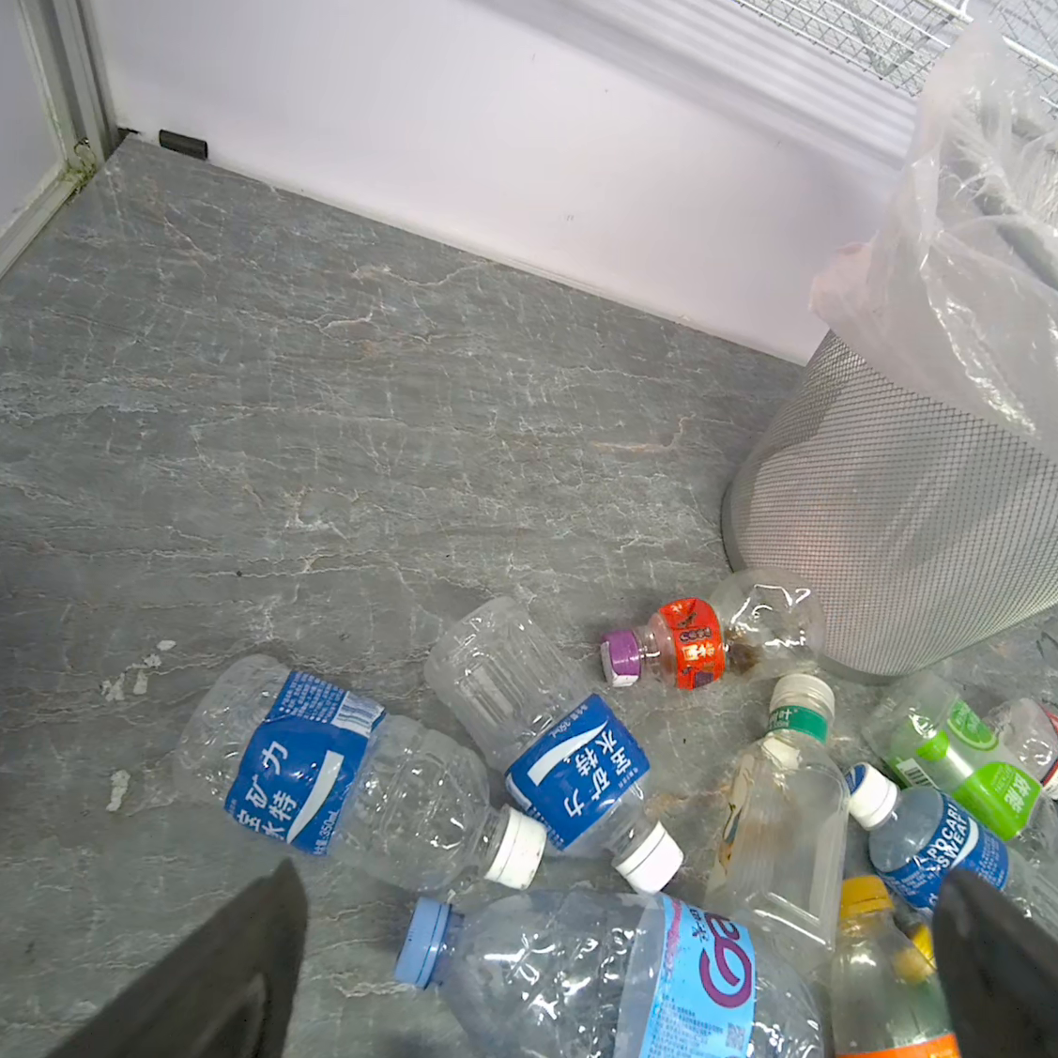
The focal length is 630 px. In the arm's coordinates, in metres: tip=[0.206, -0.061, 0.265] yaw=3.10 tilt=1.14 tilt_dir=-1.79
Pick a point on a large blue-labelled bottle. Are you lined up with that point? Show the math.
Large blue-labelled bottle: pixel (615, 995)
Going straight down, the gripper lands at: (385, 1017)
Offset right in the image ≈ 0.094 m
Offset up in the image ≈ 0.006 m
Image right, in the arm's axes = (cos(yaw), sin(yaw)) = (cos(3.10), sin(3.10)) = (-0.999, 0.042)
Image up, in the arm's axes = (-sin(yaw), cos(yaw)) = (-0.042, -0.999)
Move = offset right × image right + offset up × image up = 0.094 × (-0.999, 0.042) + 0.006 × (-0.042, -0.999) = (-0.094, -0.002) m
Target = tip + move = (0.206, -0.061) + (-0.094, -0.002) = (0.112, -0.063) m
Distance to move = √((-0.094)² + (-0.002)²) = 0.094 m
Lined up (within 0.02 m)? 0.094 ≥ 0.02, so no
